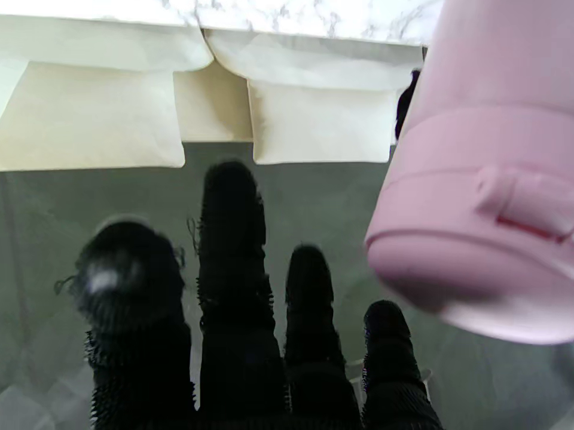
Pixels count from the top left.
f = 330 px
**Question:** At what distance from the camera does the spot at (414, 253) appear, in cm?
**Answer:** 8.2 cm

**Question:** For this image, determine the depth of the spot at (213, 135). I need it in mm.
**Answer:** 570 mm

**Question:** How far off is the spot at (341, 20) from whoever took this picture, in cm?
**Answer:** 42.1 cm

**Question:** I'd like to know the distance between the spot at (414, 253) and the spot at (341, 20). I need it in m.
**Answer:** 0.430 m

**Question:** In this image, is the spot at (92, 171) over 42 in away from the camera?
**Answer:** No

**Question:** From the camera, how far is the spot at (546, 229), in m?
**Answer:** 0.070 m

